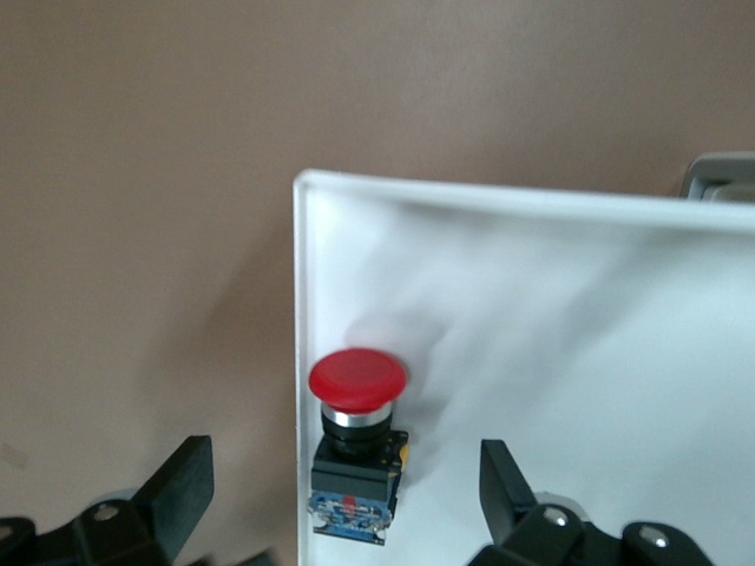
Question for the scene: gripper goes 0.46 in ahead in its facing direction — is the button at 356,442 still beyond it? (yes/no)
yes
